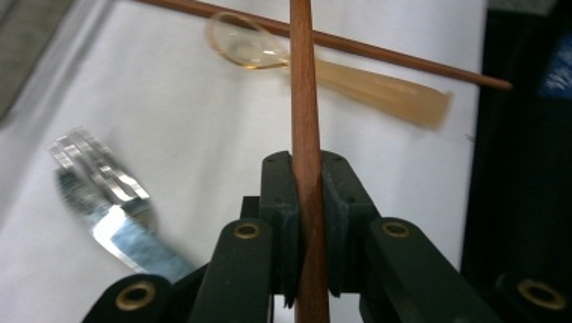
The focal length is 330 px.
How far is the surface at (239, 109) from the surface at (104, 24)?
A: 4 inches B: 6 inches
A

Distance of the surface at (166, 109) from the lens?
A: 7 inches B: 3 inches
A

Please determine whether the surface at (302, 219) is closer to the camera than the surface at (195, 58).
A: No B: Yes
B

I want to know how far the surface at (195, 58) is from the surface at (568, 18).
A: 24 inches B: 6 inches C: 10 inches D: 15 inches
C

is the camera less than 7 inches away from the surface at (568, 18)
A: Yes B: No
B

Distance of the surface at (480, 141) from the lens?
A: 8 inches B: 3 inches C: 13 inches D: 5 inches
A

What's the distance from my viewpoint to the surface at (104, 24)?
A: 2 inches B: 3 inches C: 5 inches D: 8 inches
D

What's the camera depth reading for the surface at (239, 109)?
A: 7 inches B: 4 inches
A

